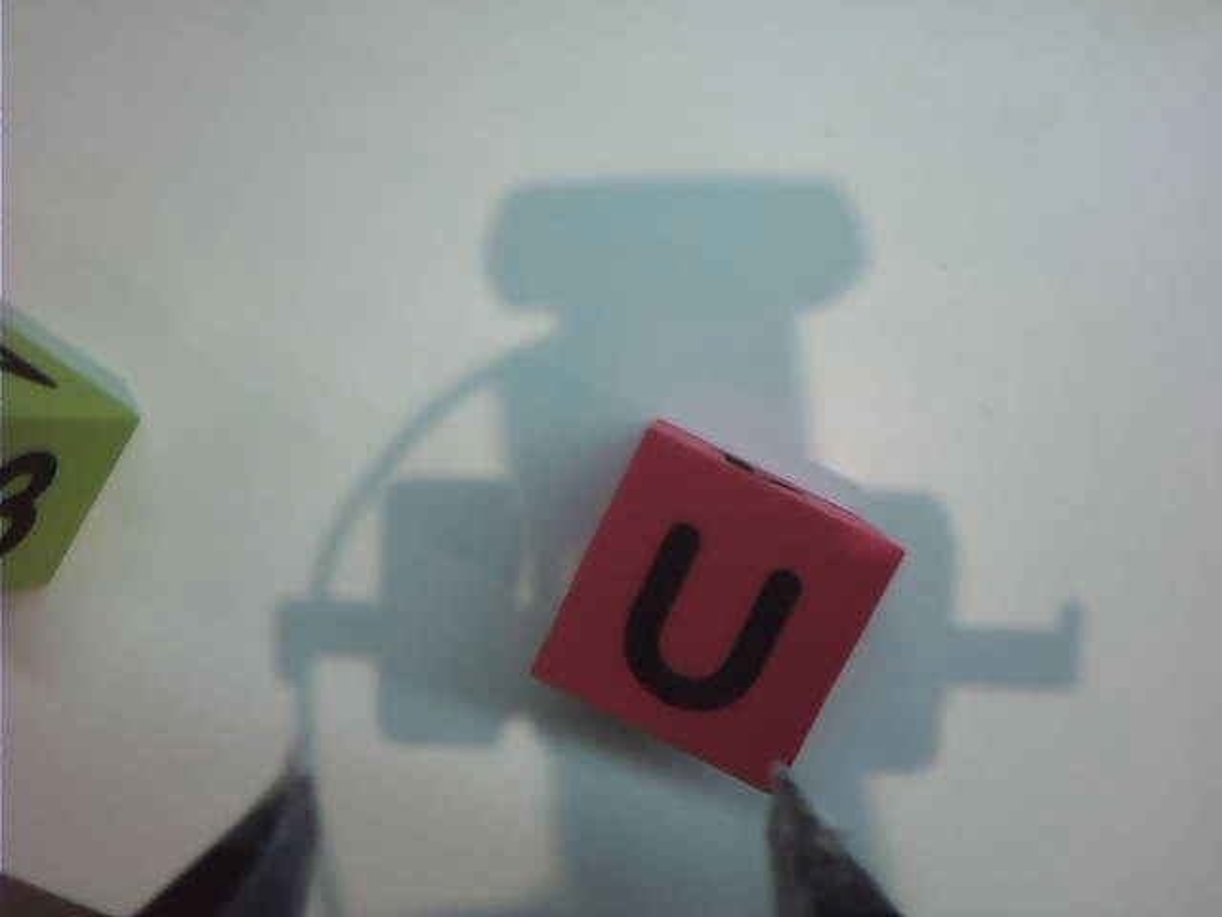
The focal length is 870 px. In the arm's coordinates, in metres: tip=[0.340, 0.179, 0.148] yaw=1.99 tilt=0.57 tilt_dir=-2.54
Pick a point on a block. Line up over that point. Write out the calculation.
Block: at (716, 602)
Spot straight below the gripper: (617, 663)
Error right in the image ≈ 0.018 m
Error up in the image ≈ 0.012 m
Image right, in the arm's axes = (cos(yaw), sin(yaw)) = (cos(1.99), sin(1.99)) = (-0.407, 0.913)
Image up, in the arm's axes = (-sin(yaw), cos(yaw)) = (-0.913, -0.407)
Move = error right × image right + error up × image up = 0.018 × (-0.407, 0.913) + 0.012 × (-0.913, -0.407) = (-0.018, 0.012) m
New position = tip + move = (0.340, 0.179) + (-0.018, 0.012) = (0.322, 0.191) m
Distance to move = √((-0.018)² + 0.012²) = 0.022 m
Lined up before the move (within 0.02 m)? 0.022 ≥ 0.02, so no
